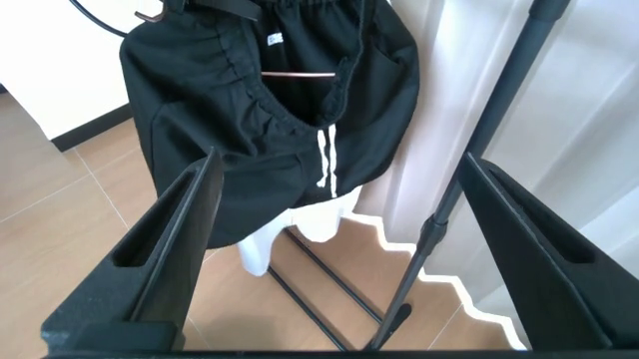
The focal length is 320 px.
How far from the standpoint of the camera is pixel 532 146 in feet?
2.27

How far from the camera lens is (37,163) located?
161.3 cm

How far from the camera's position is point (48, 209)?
4.702ft

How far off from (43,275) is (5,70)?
3.009ft

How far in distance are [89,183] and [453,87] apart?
1.64 metres

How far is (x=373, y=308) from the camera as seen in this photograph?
3.774 ft

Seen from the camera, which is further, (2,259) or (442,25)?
(2,259)

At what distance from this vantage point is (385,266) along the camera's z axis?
124.7 cm

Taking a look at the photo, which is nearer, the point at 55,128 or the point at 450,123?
the point at 450,123

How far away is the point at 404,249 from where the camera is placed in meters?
1.29

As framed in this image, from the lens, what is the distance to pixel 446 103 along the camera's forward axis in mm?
795

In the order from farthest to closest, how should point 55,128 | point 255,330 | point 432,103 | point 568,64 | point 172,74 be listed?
point 55,128
point 255,330
point 432,103
point 568,64
point 172,74

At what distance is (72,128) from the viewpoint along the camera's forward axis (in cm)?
169.0

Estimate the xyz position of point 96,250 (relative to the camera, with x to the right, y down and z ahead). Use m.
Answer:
(-0.916, 0.302, 1.303)

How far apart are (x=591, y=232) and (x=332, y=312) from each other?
0.81m

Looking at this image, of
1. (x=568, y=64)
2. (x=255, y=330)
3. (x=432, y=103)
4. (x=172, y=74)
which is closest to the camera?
(x=172, y=74)

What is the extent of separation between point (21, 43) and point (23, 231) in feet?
2.70

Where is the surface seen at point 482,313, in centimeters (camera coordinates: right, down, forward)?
(58.1, 47.8, 111.1)

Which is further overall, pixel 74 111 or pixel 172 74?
pixel 74 111

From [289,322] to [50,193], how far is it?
1.30 metres

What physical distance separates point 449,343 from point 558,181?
653mm

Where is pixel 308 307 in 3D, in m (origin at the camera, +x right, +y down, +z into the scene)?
(-0.034, 0.472, 1.157)

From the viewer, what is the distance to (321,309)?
1.16 m
